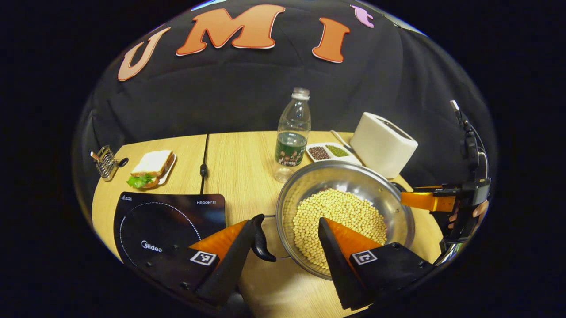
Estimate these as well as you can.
Query: how wide is the small bottle seen at 293,129, more than 3 centimetres? Write 1 for yes and 0 for no.
Result: 1
Query: Give me the depth of the small bottle seen at 293,129. [centimetres] Write numbers in words.
Result: Twenty-five centimetres
